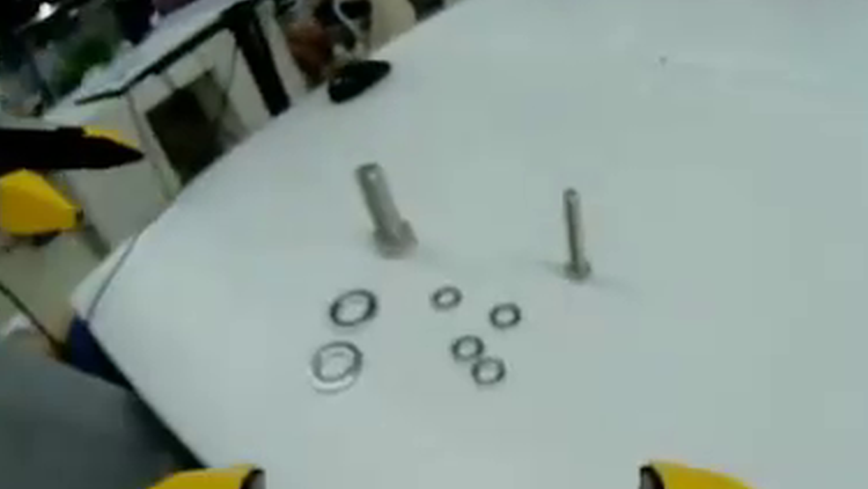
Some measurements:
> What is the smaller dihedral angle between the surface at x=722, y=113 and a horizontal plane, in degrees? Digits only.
0
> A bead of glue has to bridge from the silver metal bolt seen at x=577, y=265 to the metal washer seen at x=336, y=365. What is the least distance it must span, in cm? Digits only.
13.6
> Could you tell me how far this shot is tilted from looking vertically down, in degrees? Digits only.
52
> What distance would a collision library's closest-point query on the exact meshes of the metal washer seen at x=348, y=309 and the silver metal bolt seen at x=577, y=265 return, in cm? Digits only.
12.7
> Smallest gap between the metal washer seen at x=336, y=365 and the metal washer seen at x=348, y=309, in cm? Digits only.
1.5
